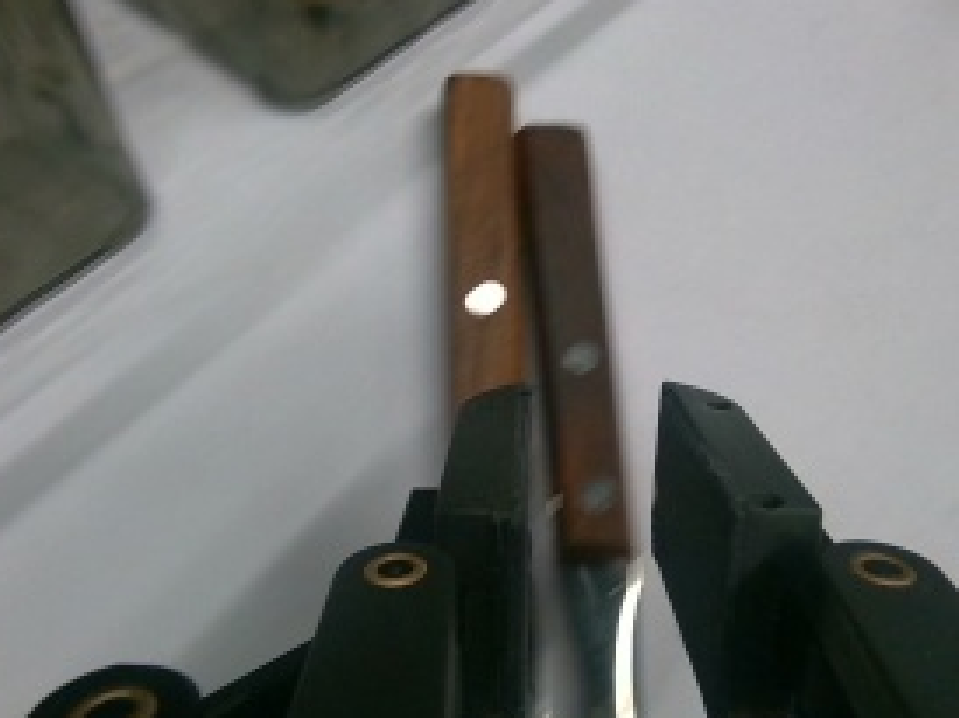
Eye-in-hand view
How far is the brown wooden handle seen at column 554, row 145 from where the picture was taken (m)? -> Estimated at 0.162 meters.
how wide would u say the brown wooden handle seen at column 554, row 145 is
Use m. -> Probably around 0.011 meters.
